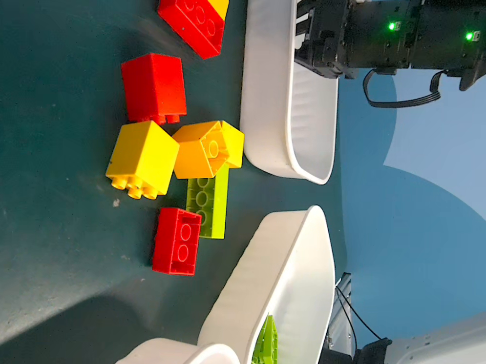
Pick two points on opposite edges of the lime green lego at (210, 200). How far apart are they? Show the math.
Actual size ≈ 3.6 cm
Edges: (187, 199), (226, 202)
Size in the image = √((226 − 187)² + (202 − 199)²) = 39 px
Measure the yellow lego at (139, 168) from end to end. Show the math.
Actual size ≈ 5.3 cm
Edges: (131, 197), (154, 123)
Size in the image = √((154 − 131)² + (197 − 123)²) = 77 px
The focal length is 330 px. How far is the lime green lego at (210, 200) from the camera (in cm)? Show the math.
Distance = focal length × actual size / size in the image = 330 × 3.6 / 39 = 30.5 cm
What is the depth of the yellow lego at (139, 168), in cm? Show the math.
Distance = focal length × actual size / size in the image = 330 × 5.3 / 77 = 22.7 cm
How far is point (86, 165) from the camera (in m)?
0.215
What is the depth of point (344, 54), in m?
0.313
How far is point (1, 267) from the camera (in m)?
0.176
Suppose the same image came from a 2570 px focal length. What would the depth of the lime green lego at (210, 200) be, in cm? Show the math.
Distance = focal length × actual size / size in the image = 2570 × 3.6 / 39 = 237.2 cm
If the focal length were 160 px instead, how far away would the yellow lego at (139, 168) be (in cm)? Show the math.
Distance = focal length × actual size / size in the image = 160 × 5.3 / 77 = 11.0 cm
